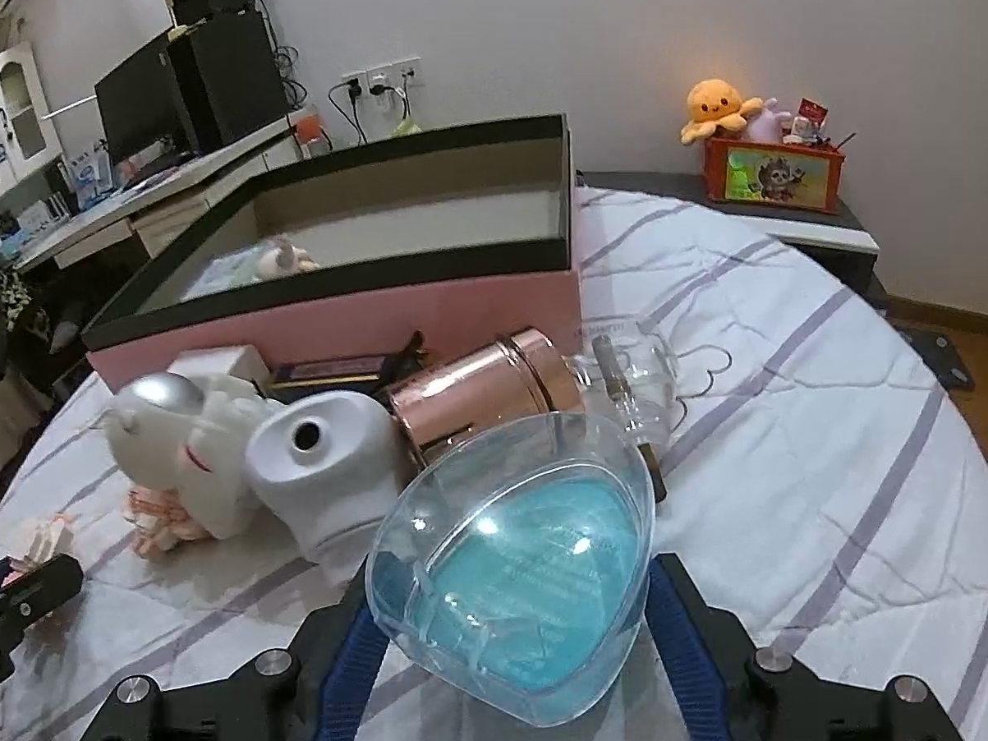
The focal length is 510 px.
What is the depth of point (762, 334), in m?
0.202
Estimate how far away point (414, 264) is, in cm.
17.7
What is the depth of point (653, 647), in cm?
12.3
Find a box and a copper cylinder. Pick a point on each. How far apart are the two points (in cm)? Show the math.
Box: at (782, 175), depth ≈ 92.6 cm
Copper cylinder: at (517, 375), depth ≈ 15.0 cm
Gap in the image plane ≈ 82.8 cm
Depth gap = 92.6 − 15.0 = 77.6 cm
Distance = √(gap in the image plane² + depth gap²) = √(82.8² + 77.6²) = 113.5 cm
